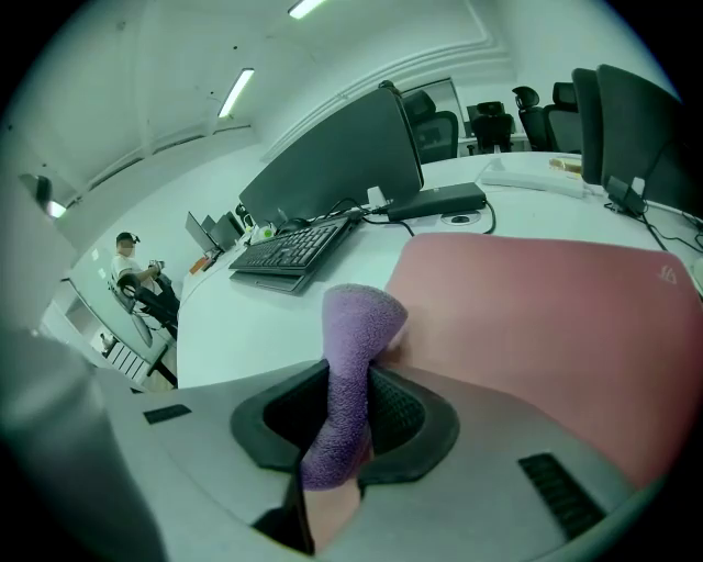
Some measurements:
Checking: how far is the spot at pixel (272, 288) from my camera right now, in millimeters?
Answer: Around 267 mm.
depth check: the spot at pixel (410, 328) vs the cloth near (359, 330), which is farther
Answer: The spot at pixel (410, 328).
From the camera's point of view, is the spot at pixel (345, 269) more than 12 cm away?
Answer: Yes.
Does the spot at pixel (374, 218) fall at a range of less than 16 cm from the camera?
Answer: No.
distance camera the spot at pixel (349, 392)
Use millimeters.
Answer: Around 82 mm.
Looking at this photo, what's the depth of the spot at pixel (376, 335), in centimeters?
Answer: Around 9.6 cm.
